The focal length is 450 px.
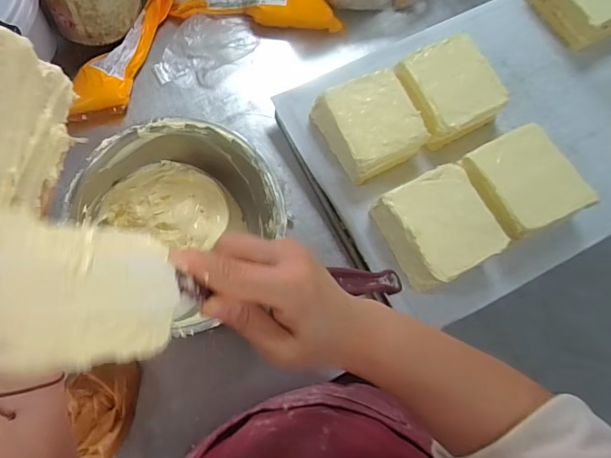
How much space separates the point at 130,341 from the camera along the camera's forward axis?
0.206 meters

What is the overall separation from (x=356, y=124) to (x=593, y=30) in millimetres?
413

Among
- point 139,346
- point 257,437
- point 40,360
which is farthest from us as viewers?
point 257,437

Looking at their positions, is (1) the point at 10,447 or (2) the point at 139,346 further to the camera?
(1) the point at 10,447

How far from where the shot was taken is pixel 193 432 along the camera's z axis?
0.578 meters

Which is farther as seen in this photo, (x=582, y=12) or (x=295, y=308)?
(x=582, y=12)

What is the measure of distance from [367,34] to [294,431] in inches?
24.71

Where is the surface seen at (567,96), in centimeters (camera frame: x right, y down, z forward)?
(39.6, -20.7, 73.4)

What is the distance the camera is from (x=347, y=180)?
65.2 centimetres

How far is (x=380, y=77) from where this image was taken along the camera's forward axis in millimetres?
625

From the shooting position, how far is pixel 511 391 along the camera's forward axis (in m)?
0.351

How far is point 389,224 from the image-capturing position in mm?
595

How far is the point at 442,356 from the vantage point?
333 millimetres

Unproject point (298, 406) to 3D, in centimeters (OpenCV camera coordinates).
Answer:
(-1.2, 18.0, 49.1)

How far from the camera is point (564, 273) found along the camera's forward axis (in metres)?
1.436

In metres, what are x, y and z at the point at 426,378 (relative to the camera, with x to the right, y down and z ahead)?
(0.077, 0.097, 0.328)

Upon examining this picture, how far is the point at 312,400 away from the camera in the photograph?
20.14 inches

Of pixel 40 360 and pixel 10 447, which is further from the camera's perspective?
pixel 10 447

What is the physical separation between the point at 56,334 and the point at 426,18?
2.619 feet

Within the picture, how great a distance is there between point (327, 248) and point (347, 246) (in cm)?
2.9

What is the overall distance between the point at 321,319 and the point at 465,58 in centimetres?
53.2

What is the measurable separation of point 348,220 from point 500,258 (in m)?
0.204

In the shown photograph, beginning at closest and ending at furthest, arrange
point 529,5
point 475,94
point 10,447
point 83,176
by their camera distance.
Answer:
point 10,447 < point 83,176 < point 475,94 < point 529,5
